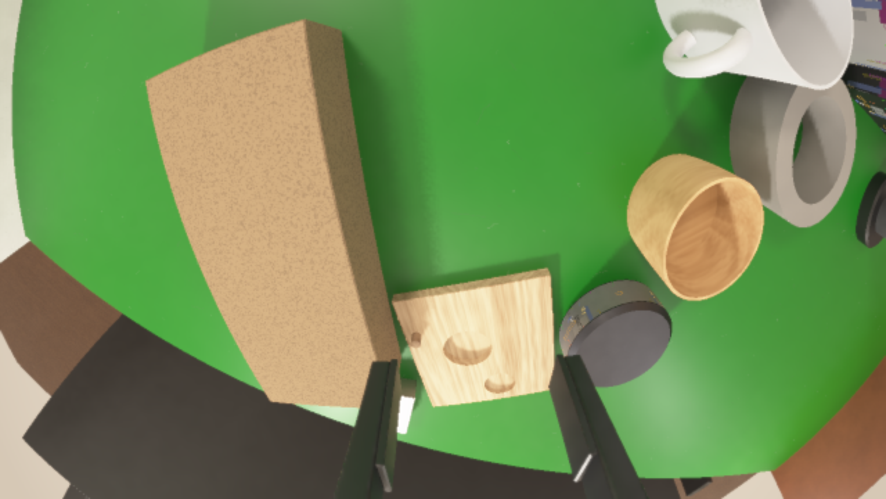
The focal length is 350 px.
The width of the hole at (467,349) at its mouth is 1.4 in.
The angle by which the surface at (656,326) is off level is 0 deg.
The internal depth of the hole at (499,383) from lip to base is 0.2 in.
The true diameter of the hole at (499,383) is 1.0 in.
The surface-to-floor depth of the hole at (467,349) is 0.3 in.
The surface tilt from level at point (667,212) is 90 deg.
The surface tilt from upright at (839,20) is 0 deg.
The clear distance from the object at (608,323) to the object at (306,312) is 4.9 in.
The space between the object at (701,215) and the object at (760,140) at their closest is 0.8 in.
